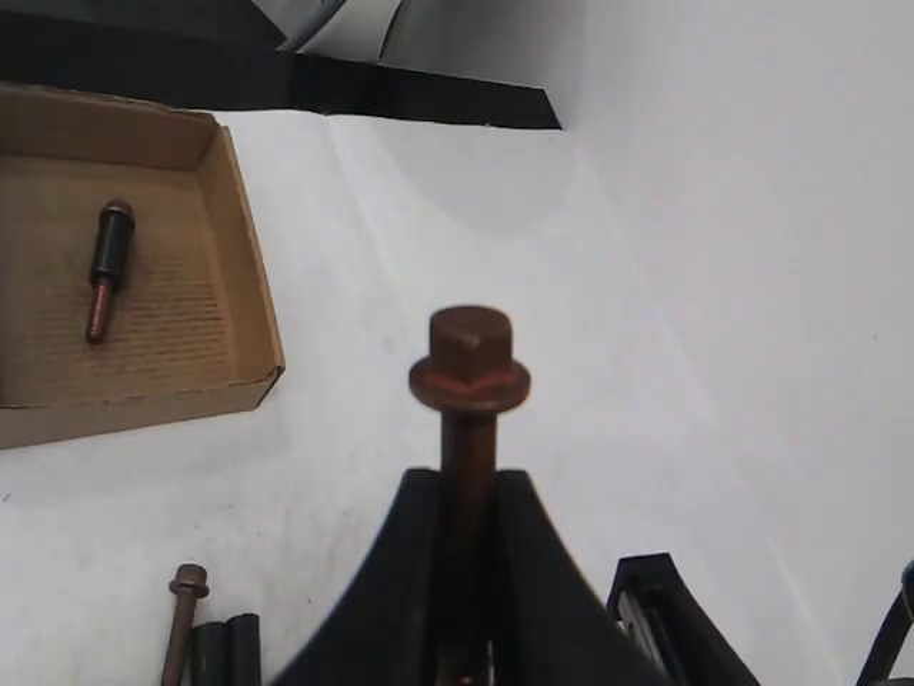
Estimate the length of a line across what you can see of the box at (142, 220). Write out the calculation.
Physical span ≈ 16.3 cm
Edges: (142, 106), (142, 426)
Apparent span = 426 - 106 = 320 px
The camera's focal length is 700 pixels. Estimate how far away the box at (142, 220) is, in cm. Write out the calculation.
Depth = focal length × physical span / apparent span = 700 × 16.3 / 320 = 35.7 cm
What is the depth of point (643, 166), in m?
0.585
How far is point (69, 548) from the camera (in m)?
0.300
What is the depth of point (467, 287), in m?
0.481
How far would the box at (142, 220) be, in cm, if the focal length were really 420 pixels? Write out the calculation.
Depth = focal length × physical span / apparent span = 420 × 16.3 / 320 = 21.4 cm
